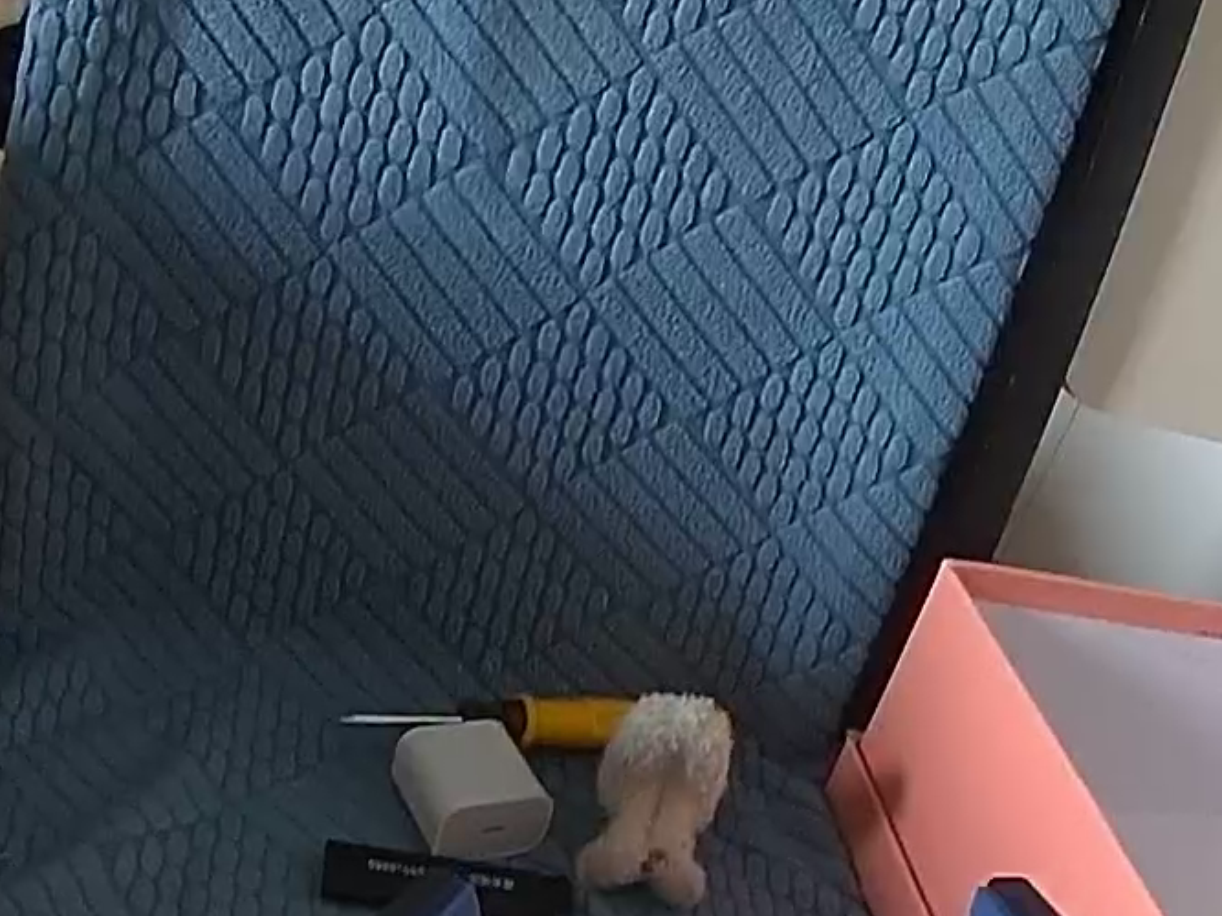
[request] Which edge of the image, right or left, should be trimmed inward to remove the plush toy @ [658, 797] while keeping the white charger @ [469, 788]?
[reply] right
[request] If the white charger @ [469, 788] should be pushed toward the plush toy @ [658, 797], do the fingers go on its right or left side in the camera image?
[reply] left
